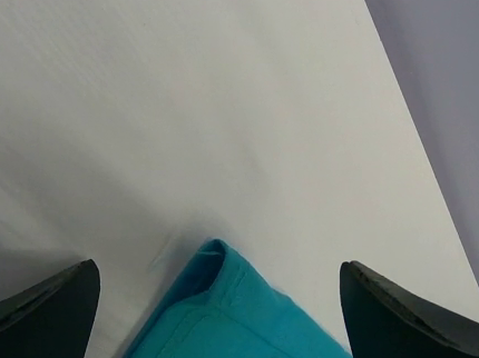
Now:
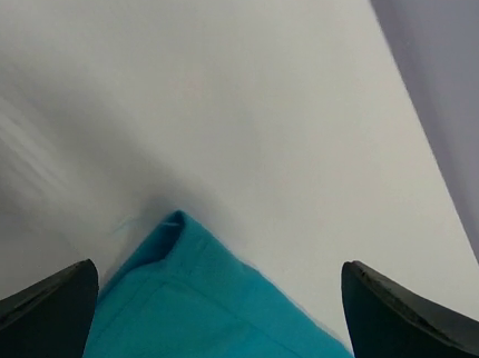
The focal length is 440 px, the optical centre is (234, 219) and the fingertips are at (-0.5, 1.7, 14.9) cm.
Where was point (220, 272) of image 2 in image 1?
[256, 301]
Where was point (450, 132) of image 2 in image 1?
[450, 147]
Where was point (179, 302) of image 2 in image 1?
[219, 335]
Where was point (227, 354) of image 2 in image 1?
out of view
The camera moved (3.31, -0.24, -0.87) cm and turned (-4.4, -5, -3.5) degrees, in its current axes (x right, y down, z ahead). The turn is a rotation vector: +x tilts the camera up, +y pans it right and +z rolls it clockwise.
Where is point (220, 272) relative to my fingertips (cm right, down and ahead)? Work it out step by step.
Same point in image 1: (256, 301)
Lens distortion: small
Without the rotation = (256, 301) rotated by (4.4, 5, 3.5) degrees = (290, 269)
Parallax in x = 290 - 220 = 70 px
Pixels from centre = 290 - 234 = 56 px
Depth = (focal length * move right - pixels from centre * move ahead) / parallax = (440 * 3.31 - 56 * (-0.87)) / 70 = (1456.4 - (-48.72)) / 70 = 1505.12 / 70 = 21.5 cm
Right of the camera = (x - centre x) * depth / focal length = (220 - 234) * 21.5 / 440 = -0.7 cm
Down from the camera = (y - centre y) * depth / focal length = (272 - 219) * 21.5 / 440 = 2.6 cm
Offset = (right, down, depth) - fingertips = (-0.7, 2.6, 21.5) - (-0.5, 1.7, 14.9) = (-0.2, 0.9, 6.6) cm
Would closing now pinch that exact spot? no
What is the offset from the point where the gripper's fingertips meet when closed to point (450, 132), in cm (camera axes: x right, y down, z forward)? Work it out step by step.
Same point in image 1: (450, 147)
Lens distortion: small
Without the rotation = (450, 147) rotated by (4.4, 5, 3.5) degrees = (509, 123)
Parallax in x = 509 - 450 = 59 px
Pixels from centre = 509 - 234 = 275 px
Depth = (focal length * move right - pixels from centre * move ahead) / parallax = (440 * 3.31 - 275 * (-0.87)) / 59 = (1456.4 - (-239.25)) / 59 = 1695.65 / 59 = 28.7 cm
Right of the camera ≈ 14.3 cm
Down from the camera ≈ -5.7 cm
Offset = (right, down, depth) - fingertips = (14.3, -5.7, 28.7) - (-0.5, 1.7, 14.9) = (14.8, -7.4, 13.8) cm
Would closing now pinch that exact spot? no
